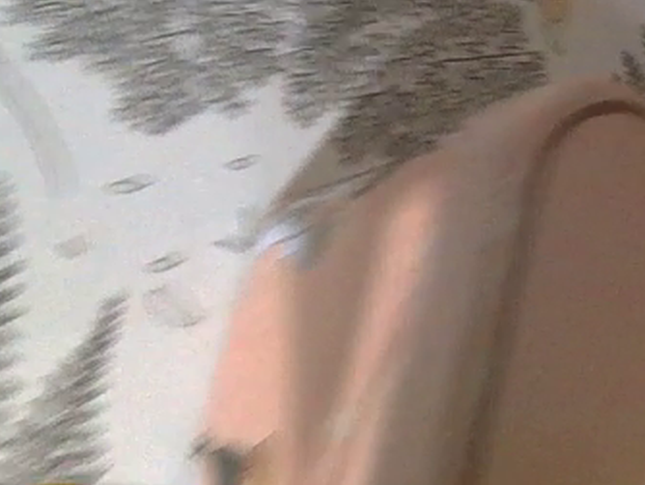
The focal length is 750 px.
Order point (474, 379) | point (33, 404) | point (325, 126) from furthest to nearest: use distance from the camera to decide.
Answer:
point (325, 126) → point (33, 404) → point (474, 379)

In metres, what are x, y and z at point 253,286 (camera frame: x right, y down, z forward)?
(-0.013, 0.008, 0.147)

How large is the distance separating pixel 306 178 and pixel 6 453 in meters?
0.07

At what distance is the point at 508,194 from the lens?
7.4 centimetres

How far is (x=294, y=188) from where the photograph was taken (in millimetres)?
157

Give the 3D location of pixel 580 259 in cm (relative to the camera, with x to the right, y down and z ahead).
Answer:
(2.7, 0.2, 7.7)

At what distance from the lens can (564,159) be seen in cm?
7.7

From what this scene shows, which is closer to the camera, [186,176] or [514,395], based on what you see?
[514,395]

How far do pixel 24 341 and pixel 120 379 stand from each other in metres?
0.02

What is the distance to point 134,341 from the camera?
0.14 m

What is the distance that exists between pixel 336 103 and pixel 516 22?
56mm

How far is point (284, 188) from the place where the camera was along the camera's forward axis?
156 mm

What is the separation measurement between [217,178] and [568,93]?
0.09 m

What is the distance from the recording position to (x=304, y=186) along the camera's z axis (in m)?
0.16

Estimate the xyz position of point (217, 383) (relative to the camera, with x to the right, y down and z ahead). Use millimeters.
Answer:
(-19, 27, 146)

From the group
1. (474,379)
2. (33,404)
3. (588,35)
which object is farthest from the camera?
(588,35)

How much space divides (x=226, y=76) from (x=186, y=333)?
0.05 m

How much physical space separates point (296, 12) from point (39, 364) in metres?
0.08

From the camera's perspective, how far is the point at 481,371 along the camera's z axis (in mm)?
70

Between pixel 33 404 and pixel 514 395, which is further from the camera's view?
pixel 33 404

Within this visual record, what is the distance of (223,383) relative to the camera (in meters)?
0.14

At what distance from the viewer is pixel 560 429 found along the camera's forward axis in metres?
0.07

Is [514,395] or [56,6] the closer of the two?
[514,395]
